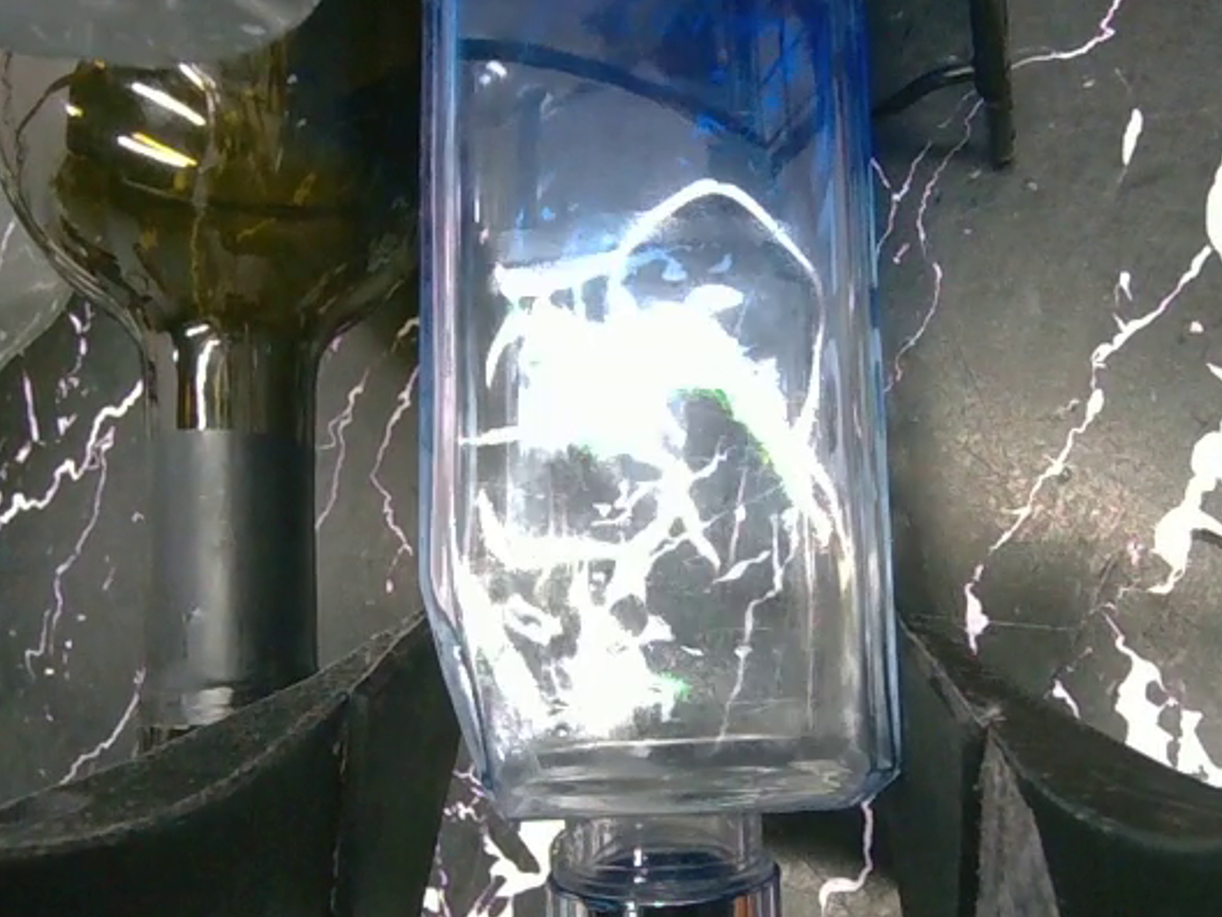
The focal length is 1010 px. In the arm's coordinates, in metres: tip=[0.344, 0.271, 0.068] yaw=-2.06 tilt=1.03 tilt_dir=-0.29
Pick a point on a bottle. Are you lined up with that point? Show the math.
Bottle: pixel (653, 471)
Where the gripper would land if lowered straight down: (666, 629)
Gap right in the image ≈ 0.009 m
Gap up in the image ≈ 0.019 m
Image right, in the arm's axes = (cos(yaw), sin(yaw)) = (cos(-2.06), sin(-2.06)) = (-0.470, -0.883)
Image up, in the arm's axes = (-sin(yaw), cos(yaw)) = (0.883, -0.470)
Move = gap right × image right + gap up × image up = 0.009 × (-0.470, -0.883) + 0.019 × (0.883, -0.470) = (0.013, -0.017) m
Goal = tip + move = (0.344, 0.271) + (0.013, -0.017) = (0.357, 0.254) m
Length of the move = √(0.013² + (-0.017)²) = 0.021 m
Lined up (within 0.02 m)? 0.021 ≥ 0.02, so no
